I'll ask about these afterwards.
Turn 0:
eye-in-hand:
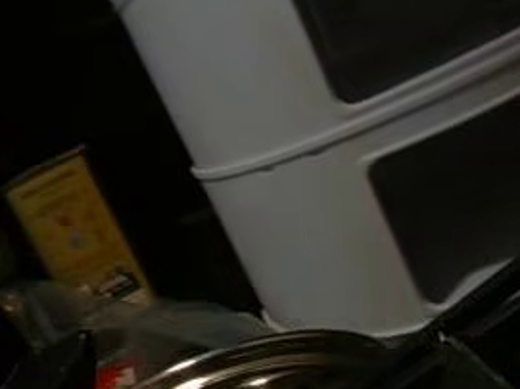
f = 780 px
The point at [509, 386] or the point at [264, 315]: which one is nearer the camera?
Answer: point at [509, 386]
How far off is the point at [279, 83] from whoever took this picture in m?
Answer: 0.343
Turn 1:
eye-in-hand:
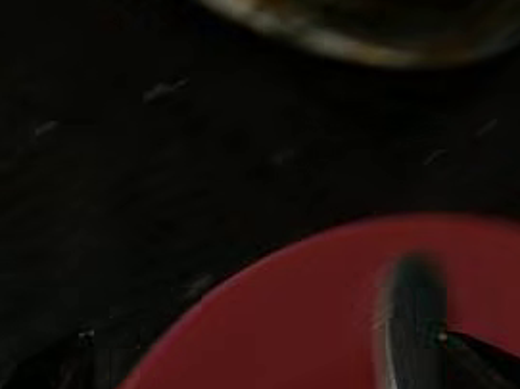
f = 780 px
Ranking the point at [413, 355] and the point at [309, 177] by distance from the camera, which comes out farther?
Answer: point at [309, 177]
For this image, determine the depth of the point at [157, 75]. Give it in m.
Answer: 0.189
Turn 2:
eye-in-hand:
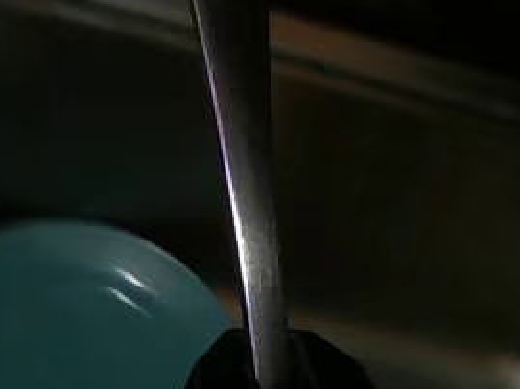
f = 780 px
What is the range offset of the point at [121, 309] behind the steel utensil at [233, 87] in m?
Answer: 0.355
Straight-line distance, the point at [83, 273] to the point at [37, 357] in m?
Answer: 0.057
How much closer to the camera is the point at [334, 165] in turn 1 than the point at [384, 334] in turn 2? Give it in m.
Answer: 0.324
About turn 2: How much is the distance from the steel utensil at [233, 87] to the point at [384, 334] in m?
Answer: 0.456
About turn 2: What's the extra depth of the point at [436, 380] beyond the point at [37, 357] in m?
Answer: 0.108
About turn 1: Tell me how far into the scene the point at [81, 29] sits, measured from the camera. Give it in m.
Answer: 0.189
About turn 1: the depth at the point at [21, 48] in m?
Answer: 0.180
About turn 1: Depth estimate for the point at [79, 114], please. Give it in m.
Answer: 0.176
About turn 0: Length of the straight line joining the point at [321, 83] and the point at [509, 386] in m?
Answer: 0.256
